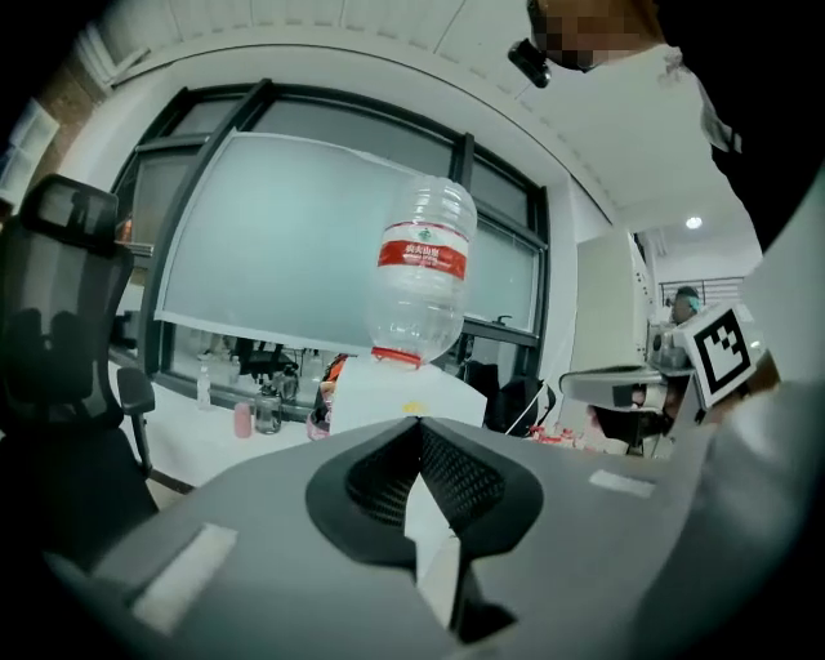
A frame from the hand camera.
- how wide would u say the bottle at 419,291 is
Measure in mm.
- ~187 mm
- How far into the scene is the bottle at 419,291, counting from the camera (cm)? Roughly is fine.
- ~38 cm
